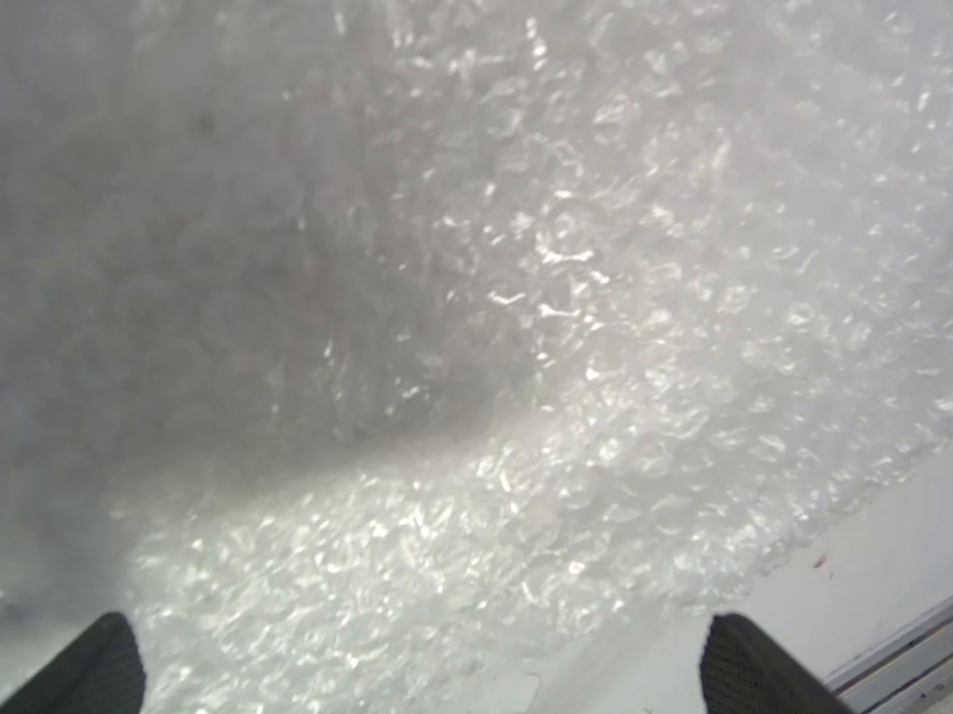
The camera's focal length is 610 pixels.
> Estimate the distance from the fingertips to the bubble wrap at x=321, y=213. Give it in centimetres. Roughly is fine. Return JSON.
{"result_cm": 7}
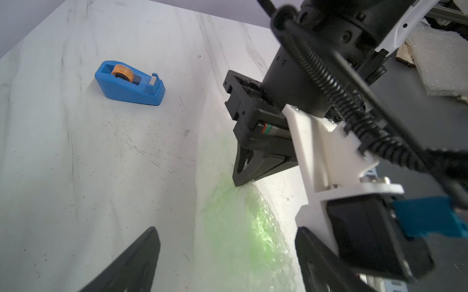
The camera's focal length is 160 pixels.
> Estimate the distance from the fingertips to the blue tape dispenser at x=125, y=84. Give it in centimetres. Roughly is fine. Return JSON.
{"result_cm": 34}
